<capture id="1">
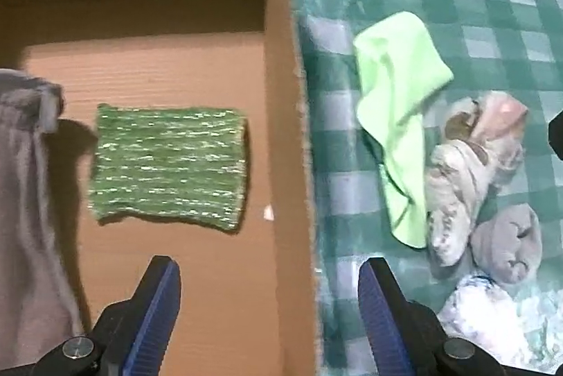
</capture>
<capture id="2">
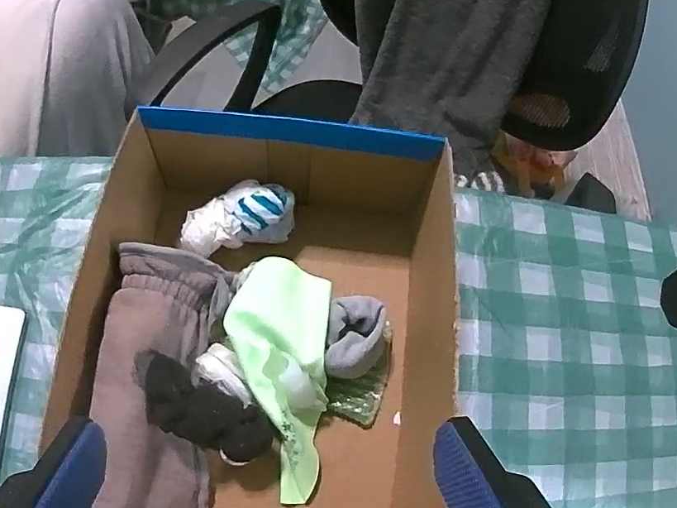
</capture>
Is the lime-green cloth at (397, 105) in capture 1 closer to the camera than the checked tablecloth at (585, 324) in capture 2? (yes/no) Yes.
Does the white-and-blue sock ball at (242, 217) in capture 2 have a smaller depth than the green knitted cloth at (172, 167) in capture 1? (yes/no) No.
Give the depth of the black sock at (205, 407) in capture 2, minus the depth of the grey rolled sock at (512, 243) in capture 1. 0.057 m.
